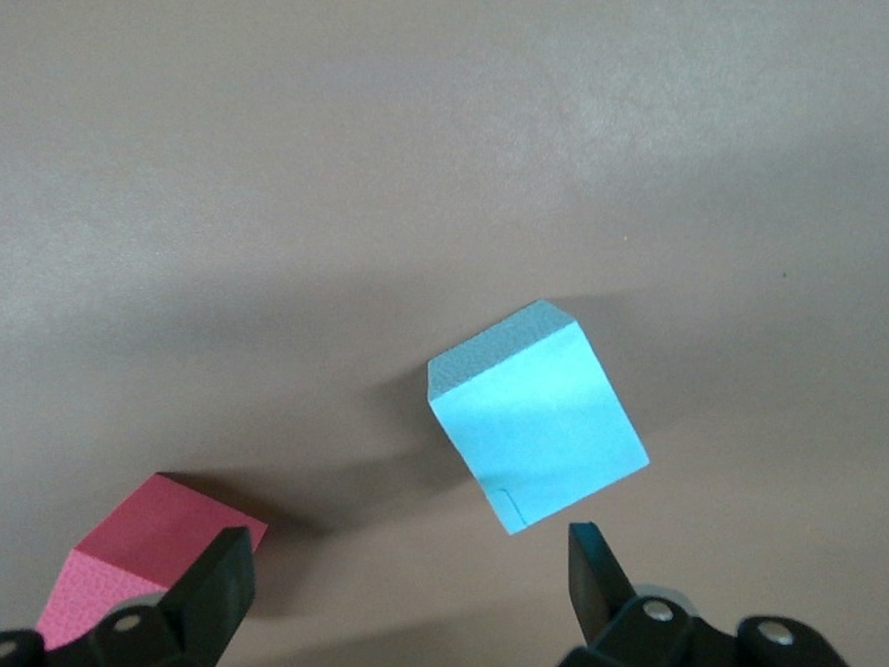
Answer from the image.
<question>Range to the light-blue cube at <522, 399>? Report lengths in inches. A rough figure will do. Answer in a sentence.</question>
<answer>Measured from the camera, the light-blue cube at <522, 399> is 7 in away.</answer>
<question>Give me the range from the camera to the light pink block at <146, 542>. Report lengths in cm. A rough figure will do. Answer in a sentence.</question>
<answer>The distance between the lens and the light pink block at <146, 542> is 22 cm.</answer>
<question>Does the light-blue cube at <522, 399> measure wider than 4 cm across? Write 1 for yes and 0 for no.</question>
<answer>1</answer>
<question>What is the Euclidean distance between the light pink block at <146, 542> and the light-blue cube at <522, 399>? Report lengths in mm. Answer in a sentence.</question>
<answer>The distance separating the light pink block at <146, 542> and the light-blue cube at <522, 399> is roughly 163 mm.</answer>
